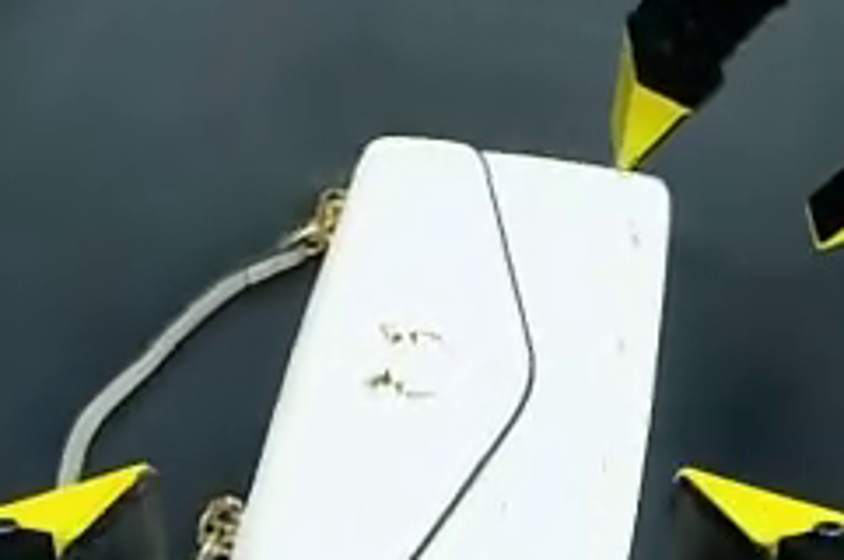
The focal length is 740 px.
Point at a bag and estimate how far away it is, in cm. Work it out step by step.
Location: (471, 397)
Edges: (290, 360), (646, 439)
Apparent size = √((646 − 290)² + (439 − 360)²) = 365 px
Physical size ≈ 13.2 cm
Depth = focal length × physical size / apparent size = 740 × 13.2 / 365 = 26.8 cm
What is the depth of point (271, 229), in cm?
35.3
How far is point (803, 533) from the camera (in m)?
0.080
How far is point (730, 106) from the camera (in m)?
0.393
